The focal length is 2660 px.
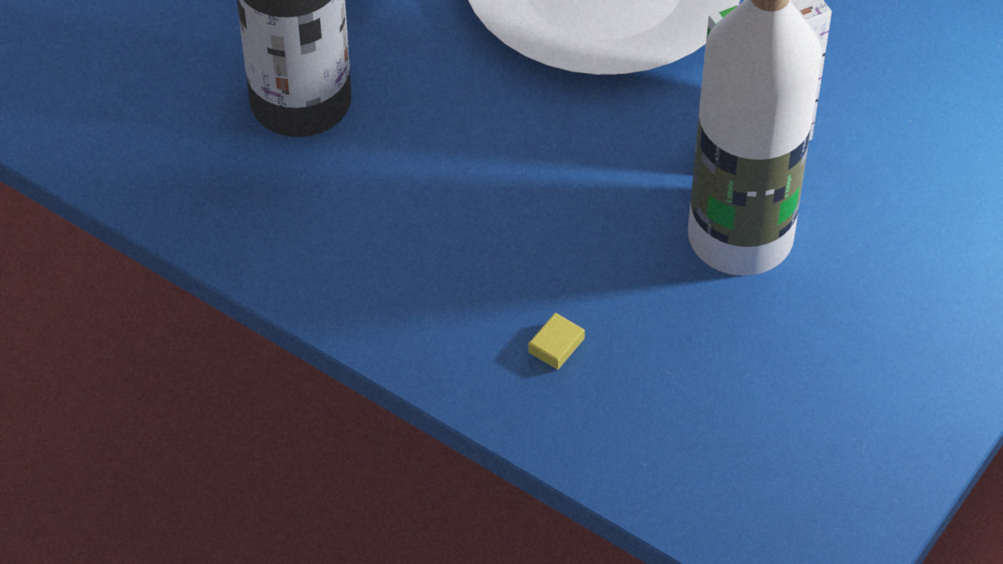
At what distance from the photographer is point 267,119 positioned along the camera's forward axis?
226.0 centimetres

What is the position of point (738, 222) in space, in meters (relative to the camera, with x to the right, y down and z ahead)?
(0.190, -0.048, 2.124)

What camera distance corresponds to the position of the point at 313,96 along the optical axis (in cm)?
222.6

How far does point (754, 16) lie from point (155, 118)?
57.7 centimetres

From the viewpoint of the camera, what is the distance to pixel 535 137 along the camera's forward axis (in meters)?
2.266

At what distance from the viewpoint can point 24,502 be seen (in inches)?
121.57

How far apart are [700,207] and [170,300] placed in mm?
1246

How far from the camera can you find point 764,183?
208.2cm

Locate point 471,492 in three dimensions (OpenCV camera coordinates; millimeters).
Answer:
(-35, 245, 3095)

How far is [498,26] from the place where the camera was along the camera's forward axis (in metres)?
2.314

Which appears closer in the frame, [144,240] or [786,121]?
[786,121]

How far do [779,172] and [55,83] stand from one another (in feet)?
2.127

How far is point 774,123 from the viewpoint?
2.021 meters

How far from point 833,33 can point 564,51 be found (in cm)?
23.8

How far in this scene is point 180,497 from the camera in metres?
3.091

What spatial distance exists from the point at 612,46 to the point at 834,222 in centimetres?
25.8

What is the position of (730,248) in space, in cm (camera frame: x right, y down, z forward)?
(18.5, -2.7, 215.5)

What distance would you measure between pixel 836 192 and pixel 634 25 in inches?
9.61

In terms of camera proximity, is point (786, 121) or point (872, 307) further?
point (872, 307)

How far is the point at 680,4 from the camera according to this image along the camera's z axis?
2.346 metres
